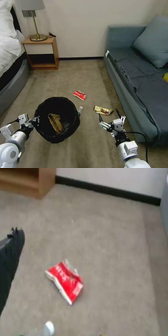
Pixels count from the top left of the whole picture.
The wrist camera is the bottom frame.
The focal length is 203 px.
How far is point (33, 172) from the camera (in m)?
1.522
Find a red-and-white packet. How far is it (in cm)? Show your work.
Position in the image: (65, 281)
Edges: (55, 264), (78, 295)
Span in pixels = sqrt((78 - 55)^2 + (295 - 264)^2) = 39 px
Real span: about 15.3 cm
Distance = focal length * real span / span in pixels = 203 * 15.3 / 39 = 79.6 cm
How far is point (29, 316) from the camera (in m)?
0.641
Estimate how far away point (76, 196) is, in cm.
146.3
